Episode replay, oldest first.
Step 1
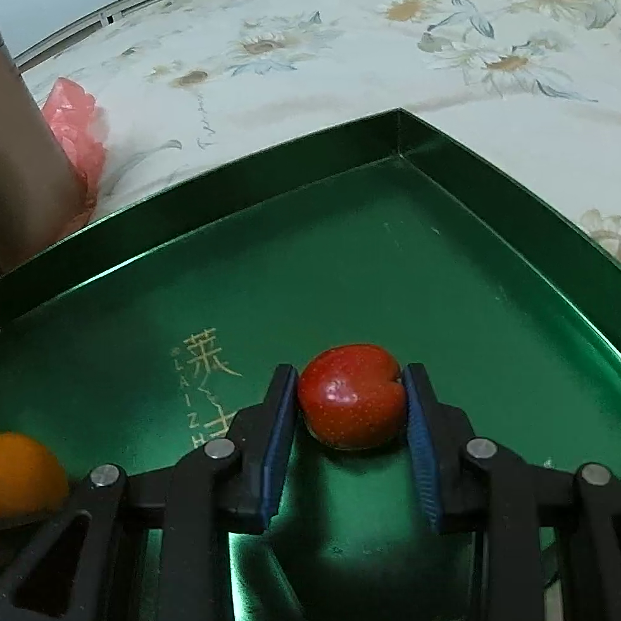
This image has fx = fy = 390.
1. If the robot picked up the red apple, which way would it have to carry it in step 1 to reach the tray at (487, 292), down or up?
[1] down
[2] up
[2]
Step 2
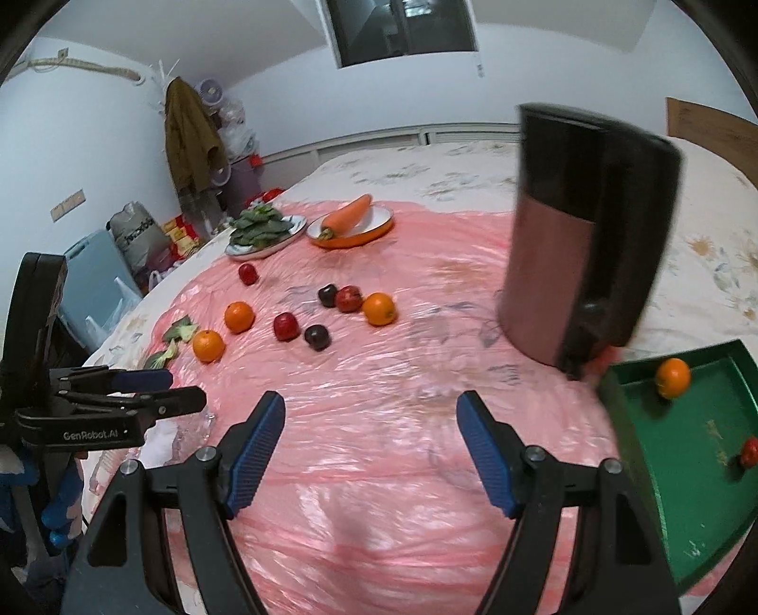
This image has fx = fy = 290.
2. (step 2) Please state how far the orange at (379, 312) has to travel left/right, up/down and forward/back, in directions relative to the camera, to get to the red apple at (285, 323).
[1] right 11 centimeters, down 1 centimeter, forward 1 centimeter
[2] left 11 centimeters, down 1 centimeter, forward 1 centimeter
[2]
